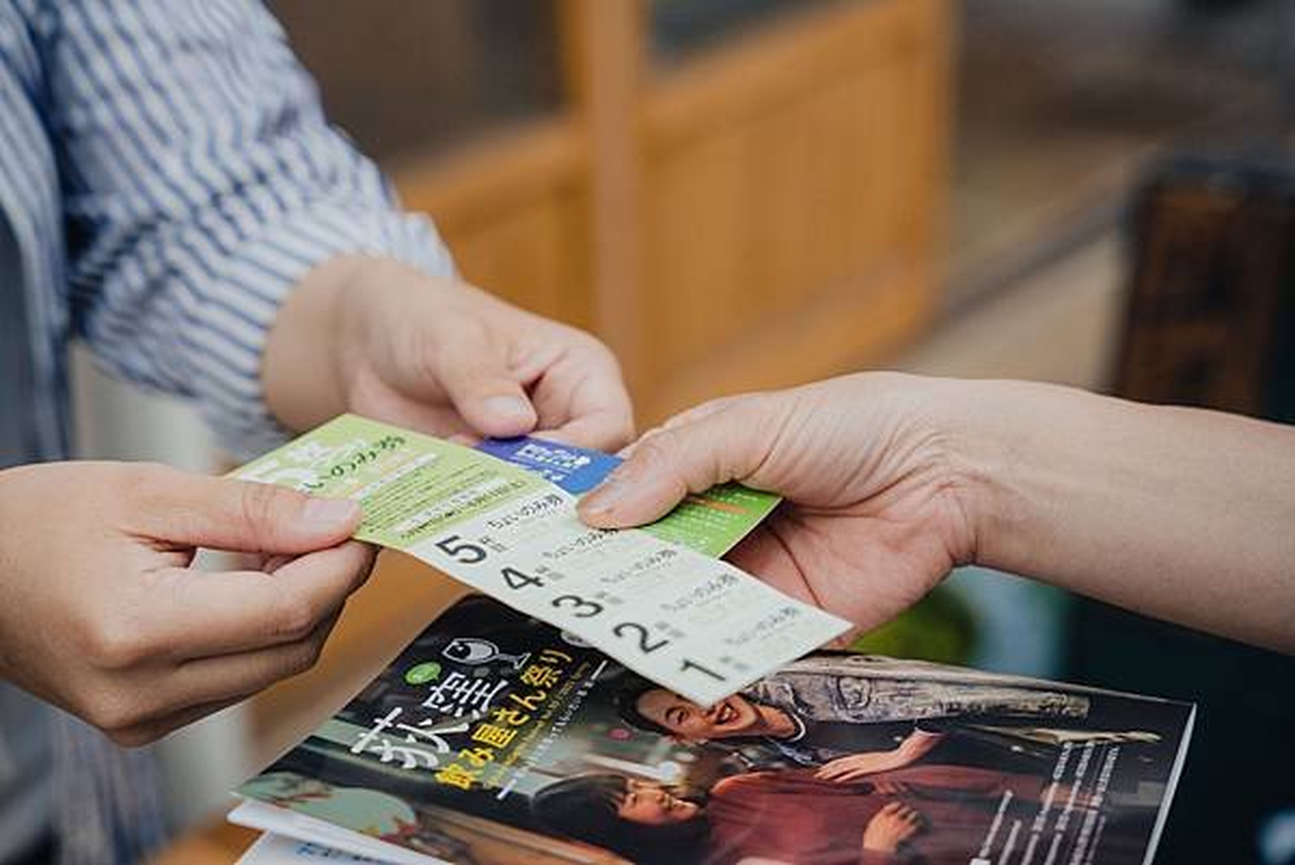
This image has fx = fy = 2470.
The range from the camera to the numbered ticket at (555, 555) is 0.745 m.
